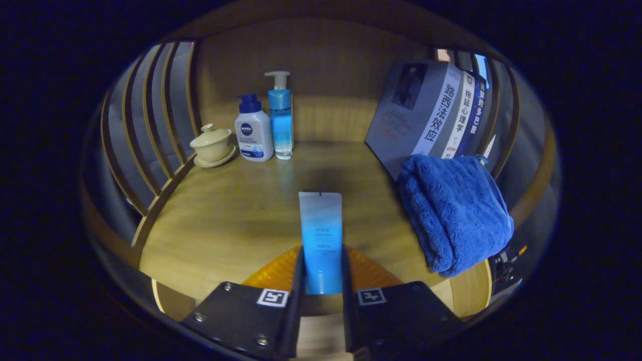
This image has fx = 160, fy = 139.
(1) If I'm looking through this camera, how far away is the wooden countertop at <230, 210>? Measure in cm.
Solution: Its depth is about 18.9 centimeters.
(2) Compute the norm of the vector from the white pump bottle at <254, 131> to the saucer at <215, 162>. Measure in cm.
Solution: The distance is about 10.2 centimeters.
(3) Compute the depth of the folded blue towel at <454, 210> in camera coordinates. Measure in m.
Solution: Somewhere near 0.126 meters.
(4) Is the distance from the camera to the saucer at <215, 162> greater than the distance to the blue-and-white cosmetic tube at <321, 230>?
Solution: Yes.
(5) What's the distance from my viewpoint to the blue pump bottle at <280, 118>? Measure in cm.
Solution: Looks like 24.1 centimeters.
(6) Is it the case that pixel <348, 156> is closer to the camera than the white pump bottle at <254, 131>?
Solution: No.
